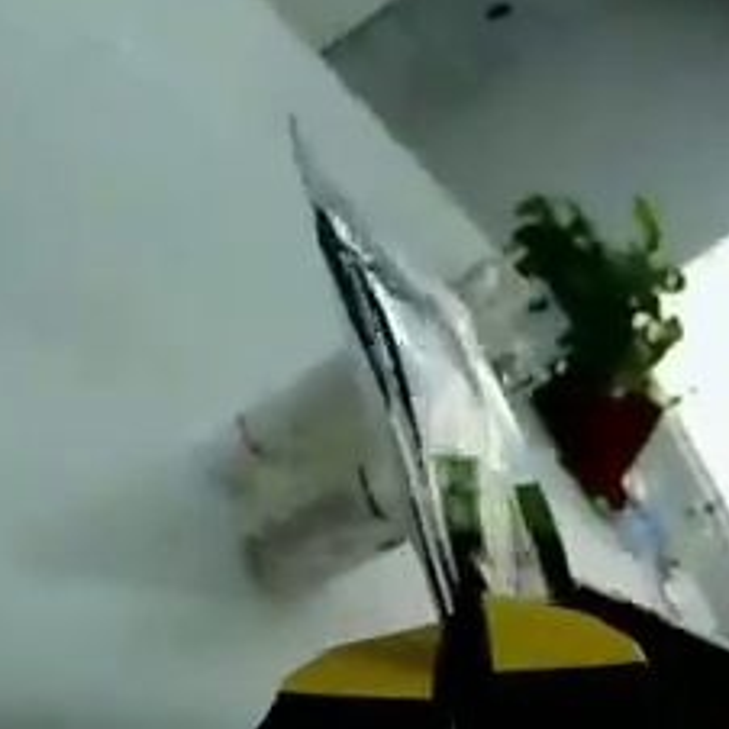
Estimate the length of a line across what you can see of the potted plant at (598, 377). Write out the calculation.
True size ≈ 45.5 cm
Edges: (598, 233), (598, 498)
Apparent size = 498 - 233 = 265 px
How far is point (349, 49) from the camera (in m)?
3.848
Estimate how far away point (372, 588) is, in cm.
40.6
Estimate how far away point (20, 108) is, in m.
0.349
